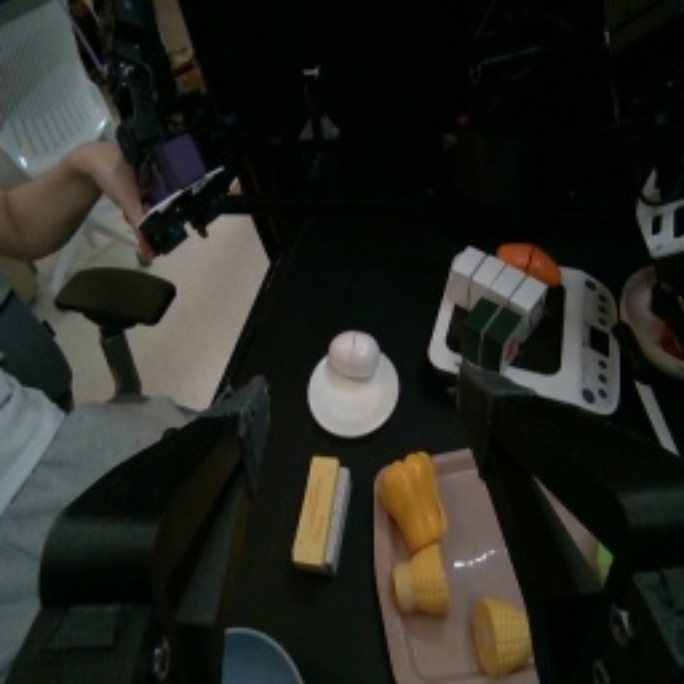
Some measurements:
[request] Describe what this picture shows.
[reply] A gripper reaches over a black table holding toy-like food pieces, dishes and a white appliance, while a person sits to the left.
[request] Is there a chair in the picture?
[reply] Yes, there is a chair on the left side.
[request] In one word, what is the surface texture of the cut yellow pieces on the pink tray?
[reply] Bumpy
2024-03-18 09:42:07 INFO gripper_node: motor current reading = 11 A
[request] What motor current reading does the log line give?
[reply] 11 A
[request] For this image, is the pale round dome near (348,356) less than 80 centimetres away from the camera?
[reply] Yes.
